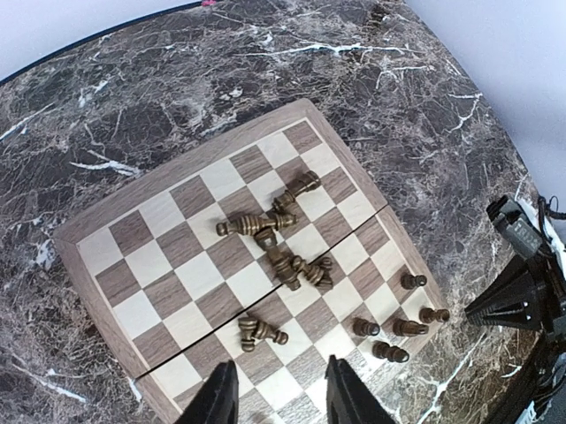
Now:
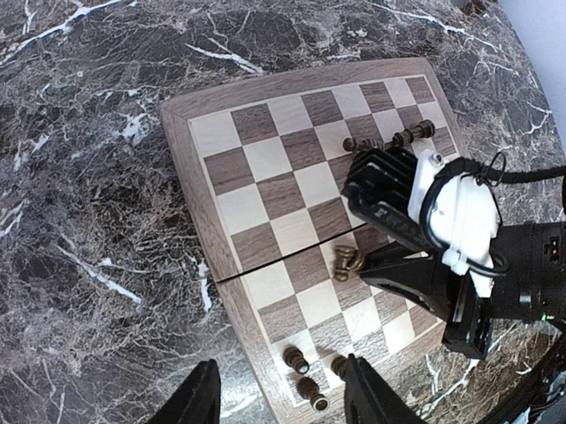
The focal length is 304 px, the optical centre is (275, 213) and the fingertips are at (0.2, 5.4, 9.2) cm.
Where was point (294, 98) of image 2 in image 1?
[163, 196]
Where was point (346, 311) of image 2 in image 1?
[259, 385]
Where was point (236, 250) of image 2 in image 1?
[140, 351]
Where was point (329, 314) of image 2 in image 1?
[242, 392]
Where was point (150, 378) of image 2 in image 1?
out of view
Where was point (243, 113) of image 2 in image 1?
[119, 225]
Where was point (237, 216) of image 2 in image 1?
[133, 322]
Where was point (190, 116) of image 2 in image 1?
[77, 239]
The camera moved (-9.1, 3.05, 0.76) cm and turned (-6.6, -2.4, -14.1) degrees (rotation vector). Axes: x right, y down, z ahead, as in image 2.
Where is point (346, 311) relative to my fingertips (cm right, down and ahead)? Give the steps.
Same point in image 1: (259, 385)
Lens distortion: too large to triangulate
Depth by eye: about 23.0 cm
Right of the camera: about 5.6 cm
Down from the camera: about 7.8 cm
From the fingertips = (right, down, depth) - fingertips = (5.6, 7.8, 23.0) - (0.2, 5.4, 9.2) = (5.4, 2.4, 13.8) cm
Between the fingers? no
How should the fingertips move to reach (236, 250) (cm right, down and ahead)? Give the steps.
Same point in image 1: (140, 351)
Lens distortion: too large to triangulate
Depth by eye: about 21.4 cm
Right of the camera = (x - centre x) * depth / focal length = (236 - 275) * 21.4 / 304 = -2.7 cm
Down from the camera = (y - centre y) * depth / focal length = (250 - 213) * 21.4 / 304 = 2.6 cm
From the fingertips = (right, down, depth) - fingertips = (-2.7, 2.6, 21.4) - (0.2, 5.4, 9.2) = (-2.9, -2.8, 12.2) cm
Between the fingers? no
